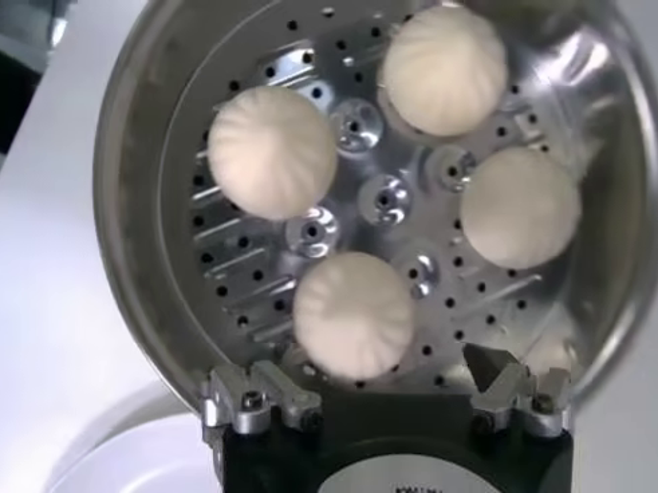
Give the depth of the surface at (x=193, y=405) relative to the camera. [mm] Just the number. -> 211
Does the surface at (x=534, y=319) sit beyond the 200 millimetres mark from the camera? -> yes
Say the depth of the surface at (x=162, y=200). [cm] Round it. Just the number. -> 27
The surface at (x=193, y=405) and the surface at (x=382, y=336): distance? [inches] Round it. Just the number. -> 4
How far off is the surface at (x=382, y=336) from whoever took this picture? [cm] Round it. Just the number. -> 25
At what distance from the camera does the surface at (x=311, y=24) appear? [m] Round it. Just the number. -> 0.28
